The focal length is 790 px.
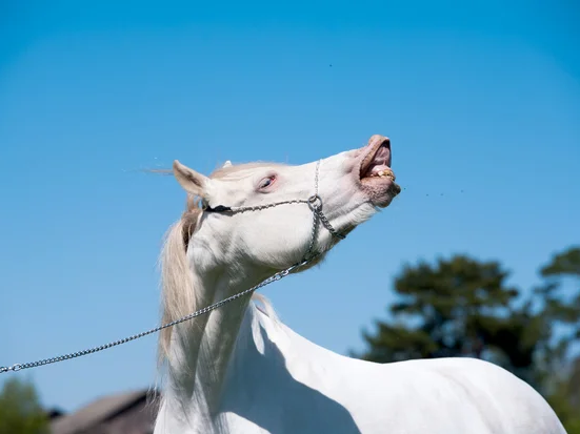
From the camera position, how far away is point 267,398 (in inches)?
174

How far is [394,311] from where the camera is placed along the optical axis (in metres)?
33.6

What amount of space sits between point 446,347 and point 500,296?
427 centimetres

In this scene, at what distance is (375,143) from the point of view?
4.11 meters

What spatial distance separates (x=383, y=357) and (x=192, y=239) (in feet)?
93.4

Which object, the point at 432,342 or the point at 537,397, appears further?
the point at 432,342

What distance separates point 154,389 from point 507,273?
32.3 metres

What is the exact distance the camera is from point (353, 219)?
163 inches

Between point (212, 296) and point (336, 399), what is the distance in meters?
0.97

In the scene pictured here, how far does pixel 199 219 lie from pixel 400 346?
26935 millimetres

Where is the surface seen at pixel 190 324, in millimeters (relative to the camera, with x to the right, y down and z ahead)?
(-546, 586, 4335)

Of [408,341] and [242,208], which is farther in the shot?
[408,341]

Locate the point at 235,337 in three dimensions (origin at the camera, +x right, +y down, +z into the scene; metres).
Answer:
(-0.30, 0.67, 4.37)

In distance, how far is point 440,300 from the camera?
33.1 metres

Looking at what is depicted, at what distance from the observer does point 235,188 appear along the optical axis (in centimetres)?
438

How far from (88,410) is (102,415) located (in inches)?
119

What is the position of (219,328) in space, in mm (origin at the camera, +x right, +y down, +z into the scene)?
(-384, 608, 4323)

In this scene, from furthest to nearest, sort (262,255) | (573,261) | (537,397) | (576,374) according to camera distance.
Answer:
(573,261) → (576,374) → (537,397) → (262,255)

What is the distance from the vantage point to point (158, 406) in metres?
4.81

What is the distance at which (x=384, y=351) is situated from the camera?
3217cm

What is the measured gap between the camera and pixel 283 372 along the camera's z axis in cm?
458

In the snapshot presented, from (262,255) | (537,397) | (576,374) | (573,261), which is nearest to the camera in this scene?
(262,255)

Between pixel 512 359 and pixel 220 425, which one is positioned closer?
pixel 220 425
